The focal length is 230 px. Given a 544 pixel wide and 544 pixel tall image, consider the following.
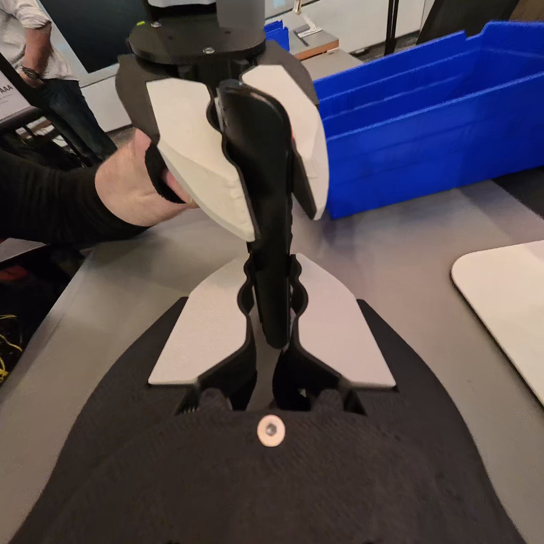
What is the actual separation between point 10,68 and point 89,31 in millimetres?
3376

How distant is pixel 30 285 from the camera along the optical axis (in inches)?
13.11

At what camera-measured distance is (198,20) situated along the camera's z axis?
133 mm

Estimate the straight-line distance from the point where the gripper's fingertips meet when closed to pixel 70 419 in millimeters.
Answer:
235

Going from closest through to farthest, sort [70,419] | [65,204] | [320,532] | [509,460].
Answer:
1. [320,532]
2. [509,460]
3. [70,419]
4. [65,204]

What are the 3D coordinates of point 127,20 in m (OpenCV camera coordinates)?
(-1.597, -2.781, 2.524)

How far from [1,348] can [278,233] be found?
1.150 ft

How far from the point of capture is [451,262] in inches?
8.30

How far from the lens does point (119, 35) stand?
259.9 cm

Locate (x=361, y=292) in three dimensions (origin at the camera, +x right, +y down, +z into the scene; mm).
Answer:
(84, 19, 214)

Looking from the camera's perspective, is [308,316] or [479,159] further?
[479,159]

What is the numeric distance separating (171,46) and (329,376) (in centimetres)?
16.9

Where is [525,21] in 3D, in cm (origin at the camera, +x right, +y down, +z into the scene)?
(282.4, -279.2, 254.0)

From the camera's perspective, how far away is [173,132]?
0.303ft

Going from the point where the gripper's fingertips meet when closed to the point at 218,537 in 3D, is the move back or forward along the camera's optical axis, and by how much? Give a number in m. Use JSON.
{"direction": "back", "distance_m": 0.107}

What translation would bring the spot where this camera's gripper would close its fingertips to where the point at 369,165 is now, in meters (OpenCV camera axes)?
(0.098, -0.098, 0.085)

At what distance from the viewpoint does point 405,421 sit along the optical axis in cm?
5.5

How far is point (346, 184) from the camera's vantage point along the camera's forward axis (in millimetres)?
245

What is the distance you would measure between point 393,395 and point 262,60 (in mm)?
166

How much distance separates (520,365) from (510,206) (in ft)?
0.578

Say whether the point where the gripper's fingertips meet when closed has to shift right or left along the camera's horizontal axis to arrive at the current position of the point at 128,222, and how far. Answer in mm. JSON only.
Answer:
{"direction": "left", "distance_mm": 174}

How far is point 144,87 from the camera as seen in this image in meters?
0.106

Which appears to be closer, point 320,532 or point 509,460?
point 320,532

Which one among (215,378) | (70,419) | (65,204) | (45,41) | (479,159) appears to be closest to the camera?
(215,378)

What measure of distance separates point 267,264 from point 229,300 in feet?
0.119

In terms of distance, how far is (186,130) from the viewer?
3.67 inches

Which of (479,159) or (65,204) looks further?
(65,204)
